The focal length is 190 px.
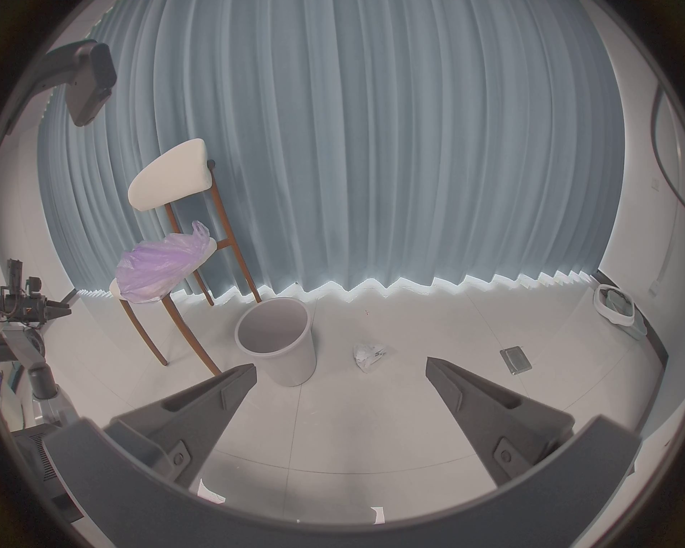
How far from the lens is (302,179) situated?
26.92 inches

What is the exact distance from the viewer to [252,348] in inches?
20.97

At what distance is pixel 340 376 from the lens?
590 mm

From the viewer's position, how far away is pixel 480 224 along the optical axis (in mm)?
755

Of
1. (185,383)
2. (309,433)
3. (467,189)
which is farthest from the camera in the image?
(467,189)

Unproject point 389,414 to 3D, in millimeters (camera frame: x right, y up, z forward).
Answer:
(140, -419, 465)

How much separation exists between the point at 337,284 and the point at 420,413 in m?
0.75

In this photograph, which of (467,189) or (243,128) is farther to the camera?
(467,189)

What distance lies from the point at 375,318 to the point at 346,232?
1.304 feet

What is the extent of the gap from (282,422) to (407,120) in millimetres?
1112

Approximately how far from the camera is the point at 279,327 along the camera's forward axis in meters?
0.64

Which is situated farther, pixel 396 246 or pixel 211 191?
pixel 396 246

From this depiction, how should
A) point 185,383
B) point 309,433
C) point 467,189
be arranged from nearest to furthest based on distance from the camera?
point 309,433 < point 185,383 < point 467,189

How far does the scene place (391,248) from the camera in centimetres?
82.5

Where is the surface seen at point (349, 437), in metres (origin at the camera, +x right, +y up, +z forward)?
(0.020, -0.456, 0.417)

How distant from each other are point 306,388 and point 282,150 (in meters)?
0.83

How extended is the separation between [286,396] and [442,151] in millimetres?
1044

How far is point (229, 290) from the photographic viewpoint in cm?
103.8

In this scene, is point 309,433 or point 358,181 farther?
point 358,181

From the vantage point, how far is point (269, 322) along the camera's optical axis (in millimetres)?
614

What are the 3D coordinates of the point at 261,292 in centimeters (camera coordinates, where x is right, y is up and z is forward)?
(-46.7, -10.8, 102.9)

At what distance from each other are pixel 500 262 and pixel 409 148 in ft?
2.66

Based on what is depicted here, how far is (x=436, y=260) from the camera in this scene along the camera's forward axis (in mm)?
868
